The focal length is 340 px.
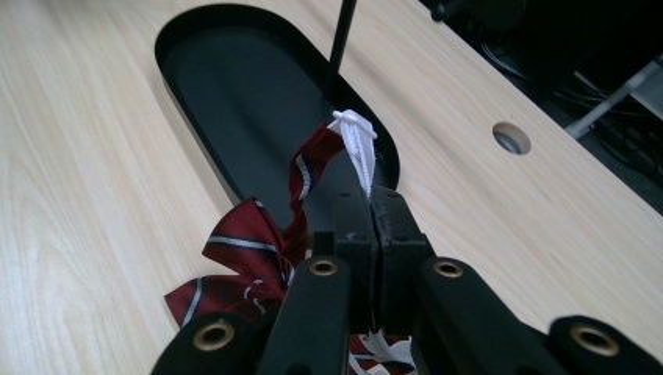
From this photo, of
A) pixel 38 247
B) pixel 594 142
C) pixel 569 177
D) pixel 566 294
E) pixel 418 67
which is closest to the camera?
pixel 38 247

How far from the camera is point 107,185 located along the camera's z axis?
0.273 m

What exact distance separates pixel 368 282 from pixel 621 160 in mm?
1917

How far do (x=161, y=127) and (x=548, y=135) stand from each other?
439 mm

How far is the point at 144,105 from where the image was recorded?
1.055ft

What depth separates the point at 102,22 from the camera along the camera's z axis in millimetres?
367

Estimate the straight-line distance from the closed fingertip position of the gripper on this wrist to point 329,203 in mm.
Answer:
192

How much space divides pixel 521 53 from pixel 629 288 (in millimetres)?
1594

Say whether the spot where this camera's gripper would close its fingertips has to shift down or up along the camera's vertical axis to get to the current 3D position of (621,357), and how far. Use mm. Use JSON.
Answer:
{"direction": "down", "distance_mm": 19}

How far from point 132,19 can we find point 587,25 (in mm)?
1456

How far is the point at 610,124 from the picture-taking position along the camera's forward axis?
160.9 centimetres

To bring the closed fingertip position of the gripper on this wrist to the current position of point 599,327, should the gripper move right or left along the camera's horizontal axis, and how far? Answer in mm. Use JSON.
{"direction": "right", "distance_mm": 35}

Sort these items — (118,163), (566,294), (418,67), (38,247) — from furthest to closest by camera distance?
(418,67)
(566,294)
(118,163)
(38,247)

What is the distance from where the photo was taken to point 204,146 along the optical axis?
277 mm

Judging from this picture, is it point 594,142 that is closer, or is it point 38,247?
point 38,247

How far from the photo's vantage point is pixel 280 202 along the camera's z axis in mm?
295

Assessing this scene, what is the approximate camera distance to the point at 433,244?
30.4 centimetres

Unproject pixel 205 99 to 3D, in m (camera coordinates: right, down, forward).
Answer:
(-0.125, -0.088, 0.337)

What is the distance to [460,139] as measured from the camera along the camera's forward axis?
383 mm

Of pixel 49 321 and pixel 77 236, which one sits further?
pixel 77 236

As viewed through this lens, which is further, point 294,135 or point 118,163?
point 294,135

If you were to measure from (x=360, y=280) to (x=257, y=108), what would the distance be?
297mm

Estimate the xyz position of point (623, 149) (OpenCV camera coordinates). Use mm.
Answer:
(1329, -173, 1534)

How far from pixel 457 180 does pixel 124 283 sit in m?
0.307

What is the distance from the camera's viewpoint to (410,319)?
0.254ft

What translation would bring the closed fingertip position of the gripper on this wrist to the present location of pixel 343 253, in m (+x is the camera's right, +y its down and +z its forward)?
(-0.006, 0.008, -0.037)

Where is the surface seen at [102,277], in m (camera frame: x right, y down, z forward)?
(-0.161, 0.064, 0.238)
